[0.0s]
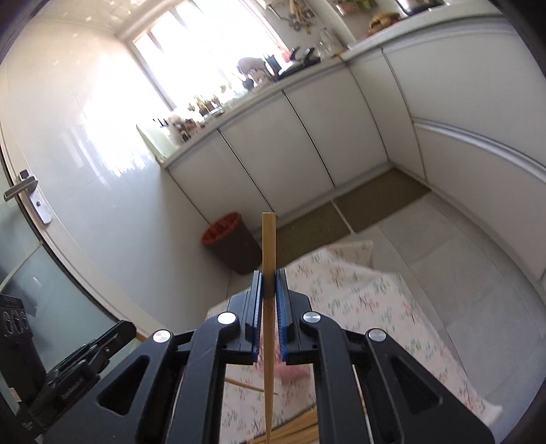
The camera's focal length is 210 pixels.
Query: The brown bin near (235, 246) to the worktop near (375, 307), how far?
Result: 32.4 in
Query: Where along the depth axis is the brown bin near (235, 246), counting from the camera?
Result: 43.2 in
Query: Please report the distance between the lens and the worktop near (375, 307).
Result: 15.1 in
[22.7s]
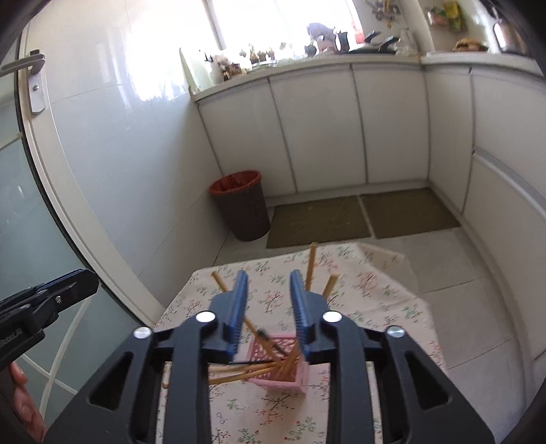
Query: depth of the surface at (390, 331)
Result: 2.6 in
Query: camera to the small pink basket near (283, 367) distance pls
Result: 9.5 in
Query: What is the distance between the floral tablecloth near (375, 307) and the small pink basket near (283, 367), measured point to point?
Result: 8.5 in
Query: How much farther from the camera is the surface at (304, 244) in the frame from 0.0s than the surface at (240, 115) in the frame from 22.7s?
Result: 6.5 in
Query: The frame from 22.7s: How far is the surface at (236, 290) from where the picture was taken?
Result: 4.0 in
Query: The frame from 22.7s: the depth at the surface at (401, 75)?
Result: 26.4 in
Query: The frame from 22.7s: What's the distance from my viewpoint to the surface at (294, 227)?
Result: 42.3 in
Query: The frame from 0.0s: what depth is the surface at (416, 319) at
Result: 12.0 in
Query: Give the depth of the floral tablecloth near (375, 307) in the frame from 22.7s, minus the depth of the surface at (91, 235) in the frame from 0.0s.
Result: -7.1 in
